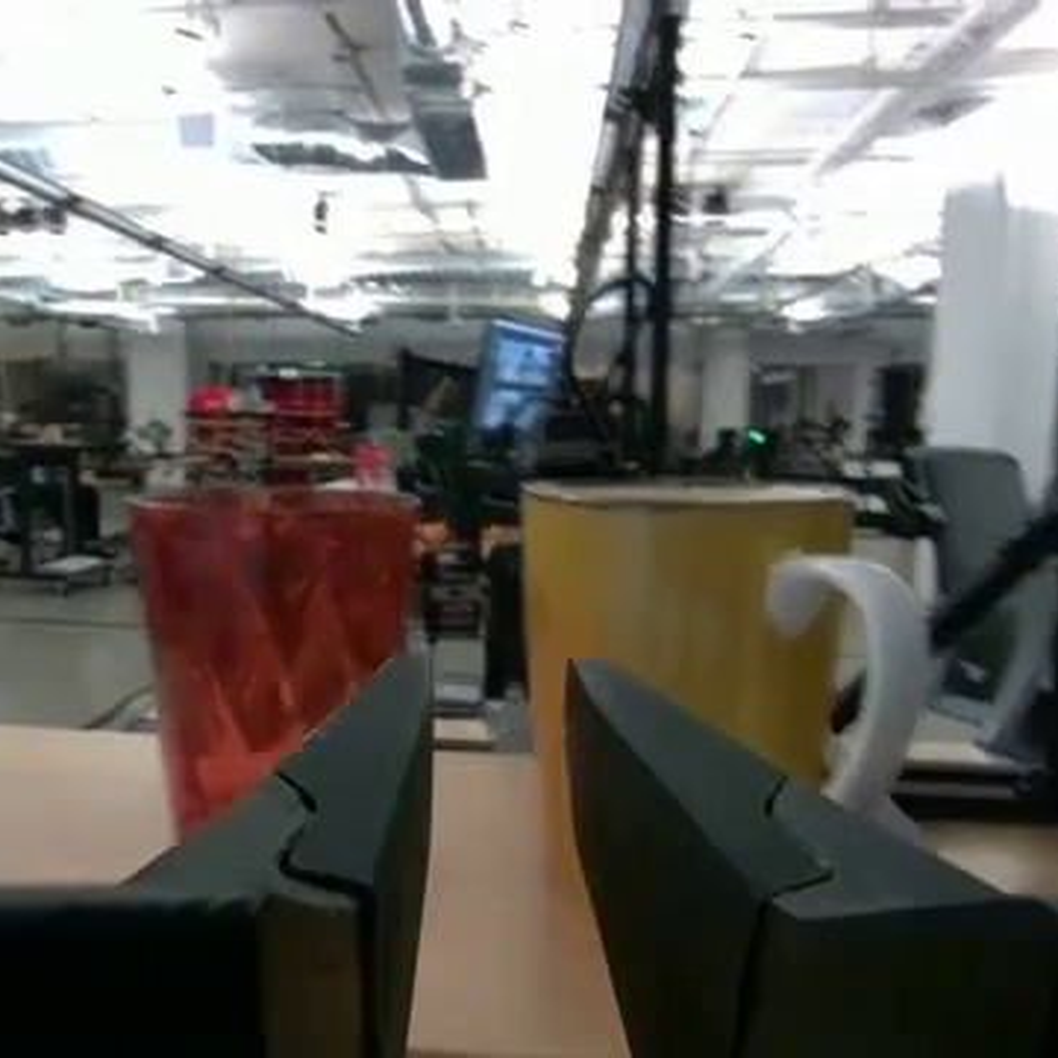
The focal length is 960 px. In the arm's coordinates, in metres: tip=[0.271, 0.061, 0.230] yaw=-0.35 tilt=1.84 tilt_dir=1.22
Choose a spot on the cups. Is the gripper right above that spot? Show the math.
Cups: at (265, 636)
Where the gripper would land: below the image
Error right in the image ≈ -0.055 m
Error up in the image ≈ 0.154 m
Image right, in the arm's axes = (cos(yaw), sin(yaw)) = (cos(-0.35), sin(-0.35)) = (0.939, -0.343)
Image up, in the arm's axes = (-sin(yaw), cos(yaw)) = (0.343, 0.939)
Move = error right · image right + error up · image up = -0.055 · (0.939, -0.343) + 0.154 · (0.343, 0.939) = (0.001, 0.163) m
Target = tip + move = (0.271, 0.061) + (0.001, 0.163) = (0.272, 0.224) m
Distance to move = √(0.001² + 0.163²) = 0.163 m
Lined up (within 0.02 m)? 0.163 ≥ 0.02, so no
